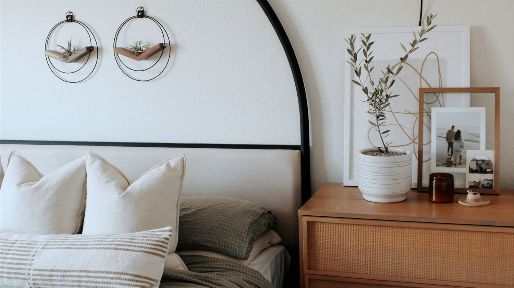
**Which one is deeper in the image, the white ceramic planter at (385,176) or the spot at pixel (152,9)? Tell me briefly.**
The spot at pixel (152,9), by depth.

**The black metal circle wall hanger at (143,52): more than 4 metres from the lens or not? Answer yes or no.**
No.

**In three-dimensional space, how far apart are the photo of couple on beach at (456,136) and the black metal circle wall hanger at (143,52)? Round it. Tell me briefly.**
Looks like 1.3 metres.

**Is it the black metal ring at (160,57) or the spot at pixel (462,71) that's closer to the camera? Tell me briefly.**
The nearer one is the spot at pixel (462,71).

**Is distance camera to the photo of couple on beach at (456,136) smaller than 1 metre? Answer yes or no.**
No.

**Give me the depth of the white picture frame at (420,58). Round it. Tell me briefly.**
I'd estimate 1.9 metres.

**Can you measure the black metal ring at (160,57) to the white picture frame at (420,58)? Round it. Tell me briefly.**
Just about 1.0 metres.

**Depth to the spot at pixel (377,222), please. Round it. Tell me briefly.**
The spot at pixel (377,222) sits about 1.7 metres away.

